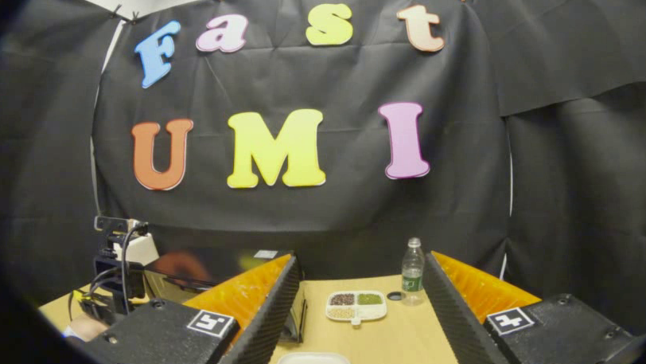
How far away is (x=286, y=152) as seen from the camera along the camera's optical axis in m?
0.923

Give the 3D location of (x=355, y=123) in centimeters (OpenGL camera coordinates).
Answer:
(11.6, 24.0, -90.8)

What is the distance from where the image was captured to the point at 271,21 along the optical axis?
0.914m

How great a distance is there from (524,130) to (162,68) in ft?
5.136

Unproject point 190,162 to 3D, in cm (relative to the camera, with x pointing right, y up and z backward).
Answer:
(-53.6, 7.3, -92.9)

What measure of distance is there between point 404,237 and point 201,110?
969 millimetres

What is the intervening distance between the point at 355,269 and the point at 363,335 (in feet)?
1.274

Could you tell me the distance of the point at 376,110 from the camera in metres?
0.903

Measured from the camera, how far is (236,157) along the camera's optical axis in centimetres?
92.9

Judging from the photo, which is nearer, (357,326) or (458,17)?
(357,326)

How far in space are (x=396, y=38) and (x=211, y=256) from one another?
1124mm

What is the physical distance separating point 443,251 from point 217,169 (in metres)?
0.929

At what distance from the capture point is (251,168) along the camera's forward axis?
926mm

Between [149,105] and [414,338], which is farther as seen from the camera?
[149,105]

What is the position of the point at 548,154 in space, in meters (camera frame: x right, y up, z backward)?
(0.745, 0.081, -0.601)

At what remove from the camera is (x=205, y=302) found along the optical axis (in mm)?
93

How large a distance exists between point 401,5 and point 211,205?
130.0 centimetres

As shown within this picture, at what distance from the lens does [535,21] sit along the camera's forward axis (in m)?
0.475

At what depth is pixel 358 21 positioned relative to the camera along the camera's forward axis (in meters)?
0.901

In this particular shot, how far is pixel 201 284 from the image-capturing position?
0.445m
